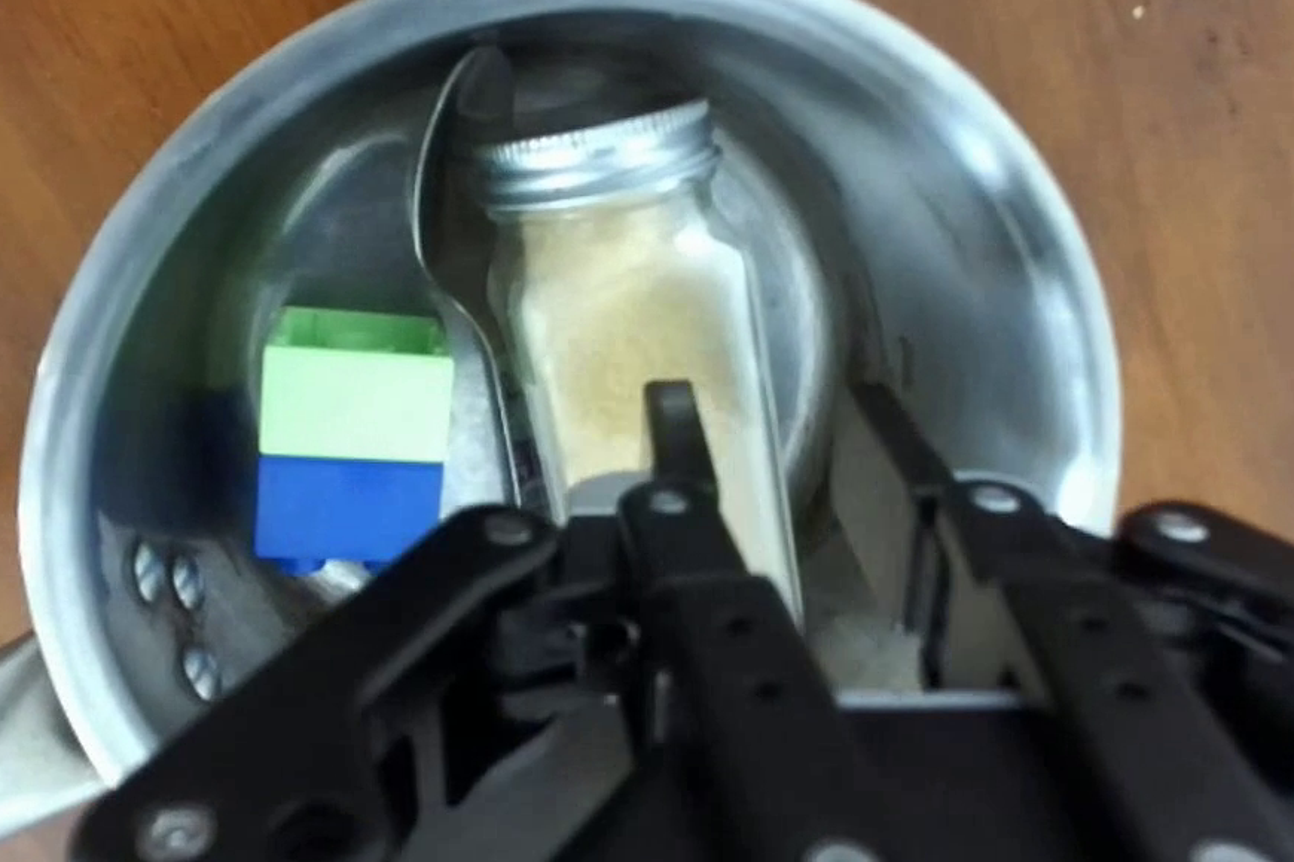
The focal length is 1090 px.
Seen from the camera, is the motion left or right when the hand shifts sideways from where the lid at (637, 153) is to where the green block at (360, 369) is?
left
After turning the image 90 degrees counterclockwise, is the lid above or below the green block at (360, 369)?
above
